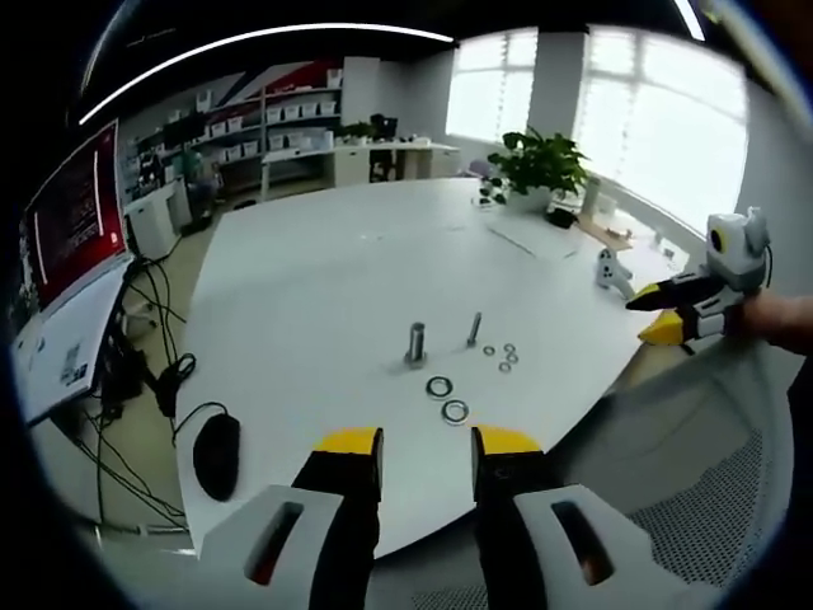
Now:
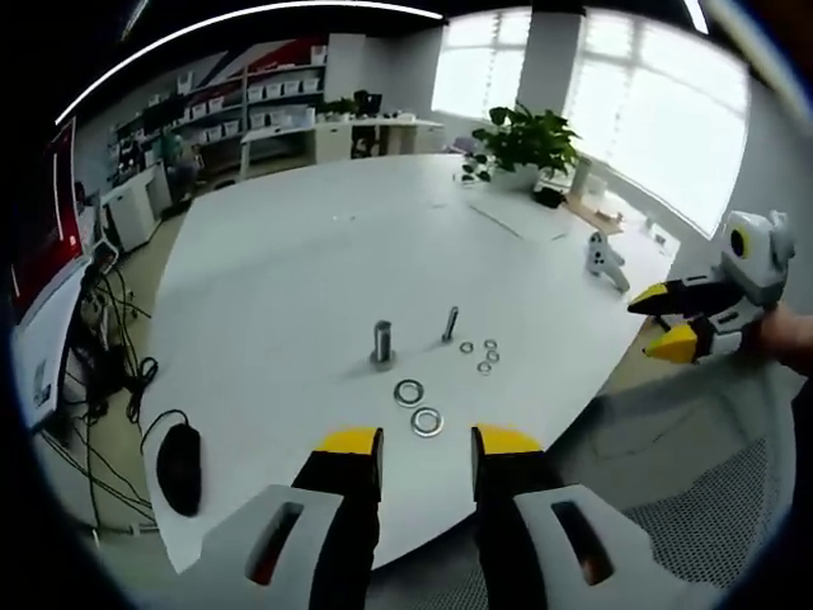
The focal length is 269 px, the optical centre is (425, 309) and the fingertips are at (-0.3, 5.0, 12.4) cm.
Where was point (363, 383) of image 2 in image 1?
[397, 380]
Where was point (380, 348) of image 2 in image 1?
[414, 348]
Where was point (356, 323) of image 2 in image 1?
[386, 327]
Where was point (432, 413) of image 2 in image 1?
[460, 405]
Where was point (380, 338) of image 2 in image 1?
[415, 338]
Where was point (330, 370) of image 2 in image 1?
[367, 368]
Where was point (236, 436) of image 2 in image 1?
[275, 425]
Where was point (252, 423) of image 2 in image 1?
[291, 414]
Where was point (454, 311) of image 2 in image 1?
[477, 317]
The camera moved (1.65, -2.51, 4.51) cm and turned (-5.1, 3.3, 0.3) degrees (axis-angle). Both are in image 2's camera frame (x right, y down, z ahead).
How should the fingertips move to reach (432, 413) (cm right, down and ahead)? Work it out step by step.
In image 1: (460, 405)
Lens distortion: small
With the camera's turn undone = (460, 405) rotated by (5.1, -3.3, -0.3) degrees = (444, 378)
Disparity in y = 378 - 413 = -35 px
Pixels from centre = 378 - 309 = 69 px
Depth = (focal length × move down - pixels from centre × move ahead) / disparity = (269 × (-2.51) - 69 × 4.51) / (-35) = (-675.19 - 311.19) / (-35) = -986.38 / (-35) = 28.2 cm
Right of the camera ≈ 0.8 cm
Down from the camera ≈ 11.6 cm
From the fingertips = (right, down, depth) - fingertips = (0.8, 11.6, 28.2) - (-0.3, 5.0, 12.4) = (1.1, 6.6, 15.8) cm
If I closed now, would that point be between the fingertips? no
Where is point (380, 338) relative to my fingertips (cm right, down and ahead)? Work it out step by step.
In image 1: (415, 338)
Lens distortion: small
With the camera's turn undone = (415, 338) rotated by (5.1, -3.3, -0.3) degrees = (400, 314)
Disparity in y = 314 - 338 = -24 px
Pixels from centre = 314 - 309 = 5 px
Depth = (focal length × move down - pixels from centre × move ahead) / disparity = (269 × (-2.51) - 5 × 4.51) / (-24) = (-675.19 - 22.55) / (-24) = -697.74 / (-24) = 29.1 cm
Right of the camera = (x - centre x) × depth / focal length = (380 - 425) × 29.1 / 269 = -4.9 cm
Down from the camera = (y - centre y) × depth / focal length = (338 - 309) × 29.1 / 269 = 3.1 cm
From the fingertips = (right, down, depth) - fingertips = (-4.9, 3.1, 29.1) - (-0.3, 5.0, 12.4) = (-4.6, -1.9, 16.7) cm
If I closed now, would that point be between the fingertips? no
